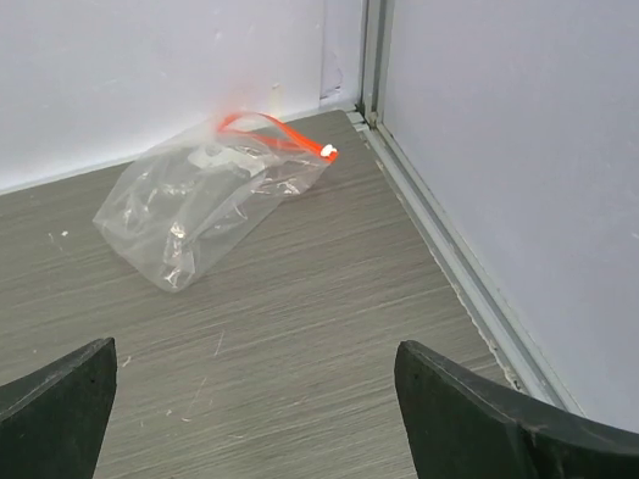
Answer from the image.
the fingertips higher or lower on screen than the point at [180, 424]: higher
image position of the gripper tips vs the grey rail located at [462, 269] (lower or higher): lower
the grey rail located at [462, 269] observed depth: 0.482 m
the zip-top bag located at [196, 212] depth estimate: 0.556 m
